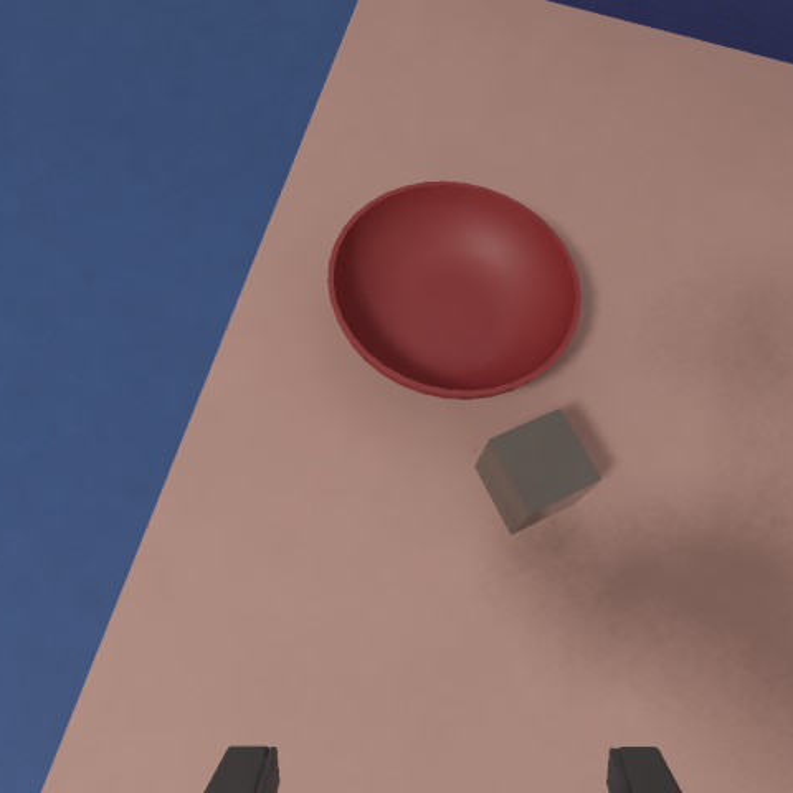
<question>To aim the TCP right at the bowl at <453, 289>, is that up or down in the image? Return JSON.</question>
<answer>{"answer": "up"}</answer>
<question>To aim the TCP right at the surface at <403, 370>, is that up or down in the image? Return JSON.</question>
<answer>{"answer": "up"}</answer>
<question>To aim the TCP right at the surface at <291, 359>, is that up or down in the image? Return JSON.</question>
<answer>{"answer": "up"}</answer>
<question>How far to the side of the end effector does the cube lie? Report lengths in cm. Return JSON. Count left as positive.</question>
<answer>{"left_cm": -4.4}</answer>
<question>Estimate the distance from the fingertips to the surface at <603, 427>. Report lengths in cm. Return JSON.</question>
<answer>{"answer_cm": 26.4}</answer>
